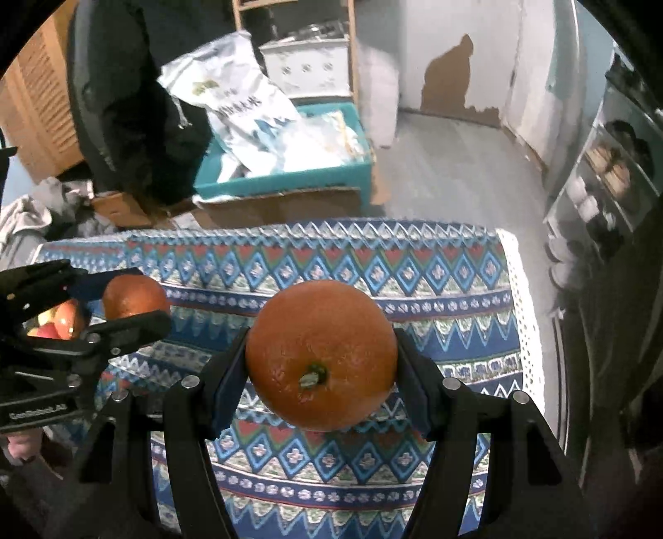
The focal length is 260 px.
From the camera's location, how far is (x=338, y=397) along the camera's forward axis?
77 mm

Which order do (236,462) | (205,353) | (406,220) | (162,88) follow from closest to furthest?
(236,462)
(205,353)
(406,220)
(162,88)

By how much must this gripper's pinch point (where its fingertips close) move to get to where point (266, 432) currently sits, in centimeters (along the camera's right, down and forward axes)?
(-5.7, 13.2, 9.1)

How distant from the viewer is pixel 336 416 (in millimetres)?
79

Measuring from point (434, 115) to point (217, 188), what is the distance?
1439 mm

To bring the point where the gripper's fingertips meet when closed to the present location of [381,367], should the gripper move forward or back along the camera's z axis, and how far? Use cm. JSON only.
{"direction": "back", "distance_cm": 4.5}

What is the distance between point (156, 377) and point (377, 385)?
0.297m

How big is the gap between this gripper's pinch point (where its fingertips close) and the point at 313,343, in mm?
48

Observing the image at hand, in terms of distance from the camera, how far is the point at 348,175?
44.8 centimetres

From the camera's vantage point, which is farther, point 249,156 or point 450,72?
point 450,72

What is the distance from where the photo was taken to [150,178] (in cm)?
55.1

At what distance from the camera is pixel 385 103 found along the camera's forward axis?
0.856 meters

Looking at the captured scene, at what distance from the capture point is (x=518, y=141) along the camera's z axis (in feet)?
3.545

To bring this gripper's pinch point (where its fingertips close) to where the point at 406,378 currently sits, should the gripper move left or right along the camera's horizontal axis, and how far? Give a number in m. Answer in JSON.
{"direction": "right", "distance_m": 0.030}

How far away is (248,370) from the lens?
0.095m

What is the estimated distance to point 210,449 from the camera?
0.674 ft

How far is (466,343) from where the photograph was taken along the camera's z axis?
23.7 centimetres

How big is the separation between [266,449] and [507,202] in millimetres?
1148

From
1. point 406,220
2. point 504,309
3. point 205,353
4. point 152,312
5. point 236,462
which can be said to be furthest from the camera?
point 406,220

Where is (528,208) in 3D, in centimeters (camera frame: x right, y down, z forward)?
(90.1, -25.9, 81.5)

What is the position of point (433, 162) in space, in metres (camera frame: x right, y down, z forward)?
(0.502, -0.473, 0.995)

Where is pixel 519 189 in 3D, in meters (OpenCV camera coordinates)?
(0.921, -0.366, 0.879)

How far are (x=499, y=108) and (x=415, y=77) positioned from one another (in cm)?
59.8

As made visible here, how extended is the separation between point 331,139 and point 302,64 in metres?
0.278

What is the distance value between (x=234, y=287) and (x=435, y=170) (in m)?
0.995

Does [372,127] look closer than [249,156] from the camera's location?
No

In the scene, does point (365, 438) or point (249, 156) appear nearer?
point (365, 438)
